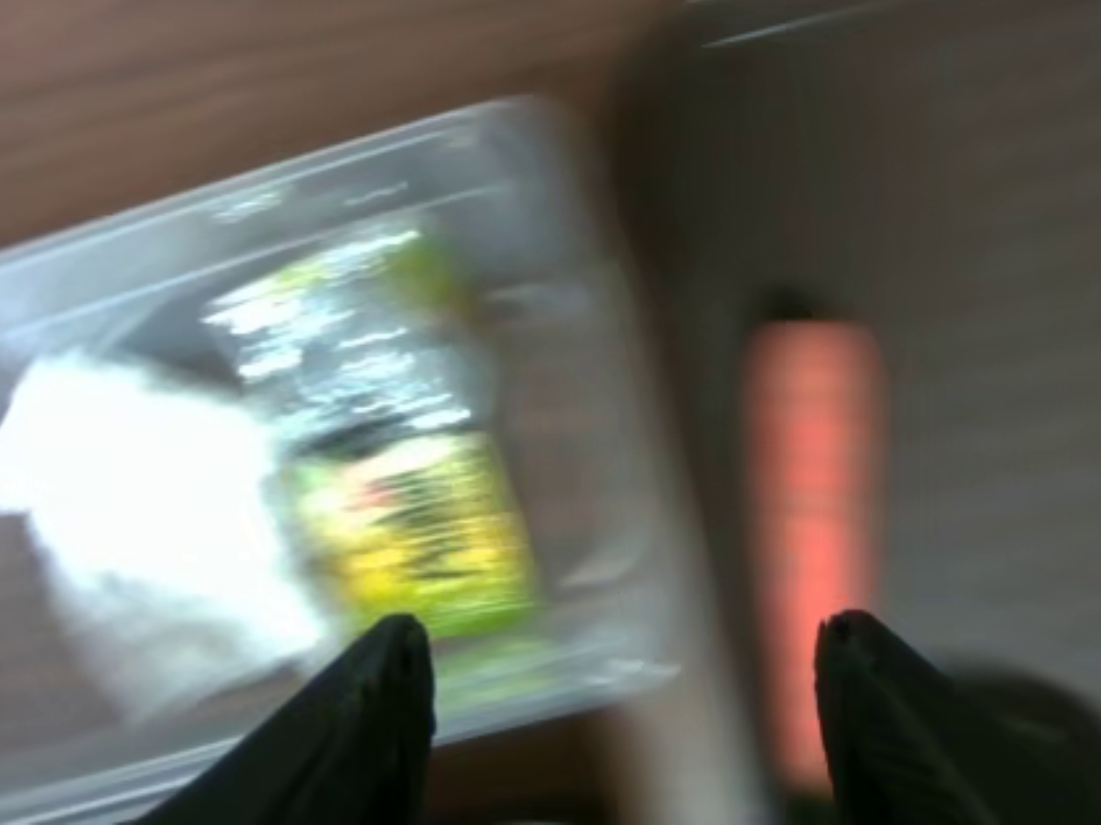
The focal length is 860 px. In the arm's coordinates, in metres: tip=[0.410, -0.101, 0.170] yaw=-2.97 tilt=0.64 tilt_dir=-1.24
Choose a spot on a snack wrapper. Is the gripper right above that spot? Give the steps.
Snack wrapper: pixel (395, 442)
Going straight down, the gripper lands at: (681, 558)
Gap right in the picture ≈ -0.080 m
Gap up in the picture ≈ 0.032 m
Picture right, in the arm's axes = (cos(yaw), sin(yaw)) = (cos(-2.97), sin(-2.97)) = (-0.985, -0.171)
Picture up, in the arm's axes = (-sin(yaw), cos(yaw)) = (0.171, -0.985)
Move = gap right × picture right + gap up × picture up = -0.080 × (-0.985, -0.171) + 0.032 × (0.171, -0.985) = (0.084, -0.018) m
New position = tip + move = (0.410, -0.101) + (0.084, -0.018) = (0.494, -0.119) m
Length of the move = √(0.084² + (-0.018)²) = 0.086 m
Lined up (within 0.02 m)? 0.086 ≥ 0.02, so no
